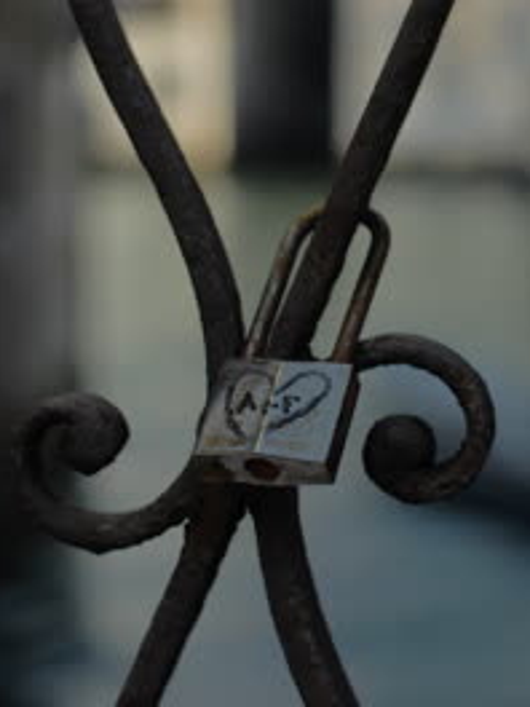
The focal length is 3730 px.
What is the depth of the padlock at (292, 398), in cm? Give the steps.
Endpoints: (318, 209), (242, 484)
Real size ≈ 7.3 cm
Apparent size = √((318 − 242)² + (484 − 209)²) = 285 px
Distance from the camera = focal length × real size ÷ apparent size = 3730 × 7.3 ÷ 285 = 95.5 cm
